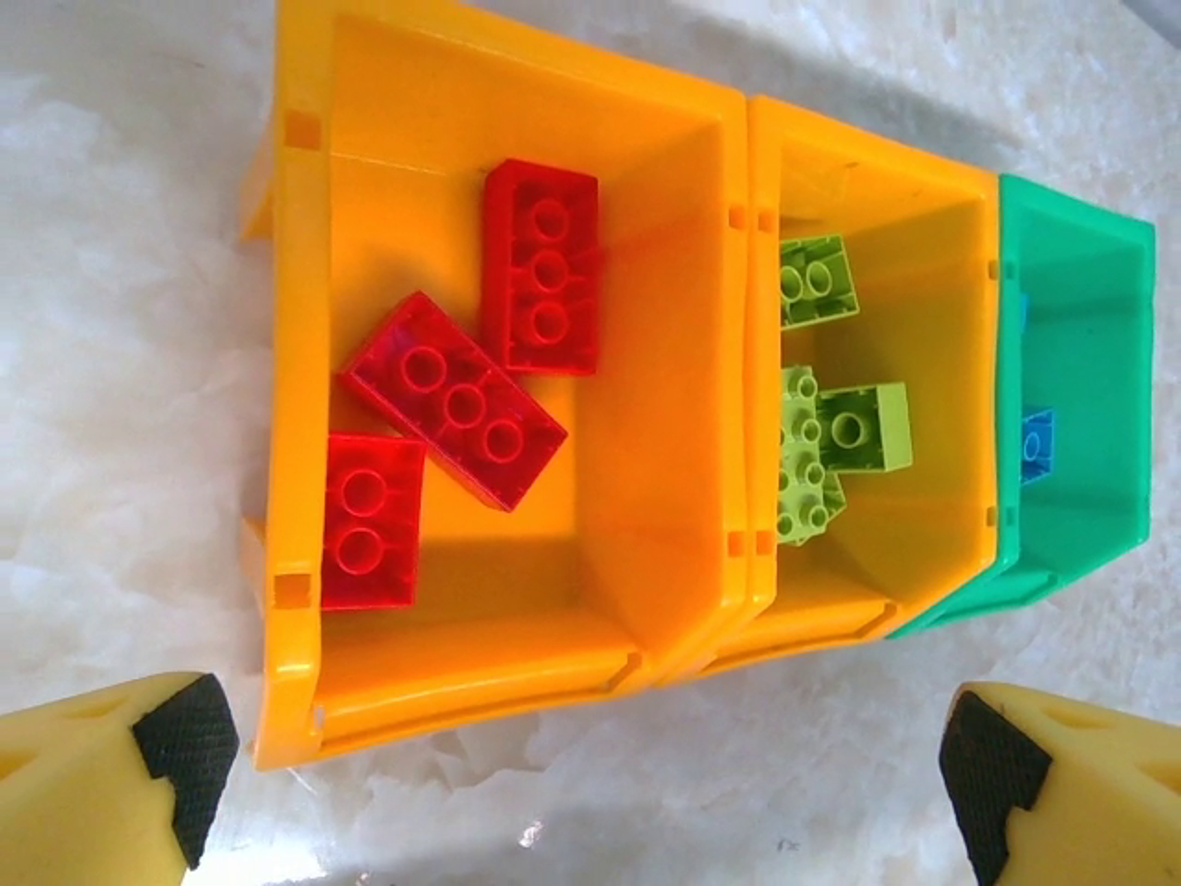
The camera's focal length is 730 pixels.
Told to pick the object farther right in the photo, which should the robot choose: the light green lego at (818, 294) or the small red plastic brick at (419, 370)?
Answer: the light green lego
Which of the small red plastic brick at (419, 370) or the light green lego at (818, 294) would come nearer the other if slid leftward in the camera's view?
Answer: the light green lego
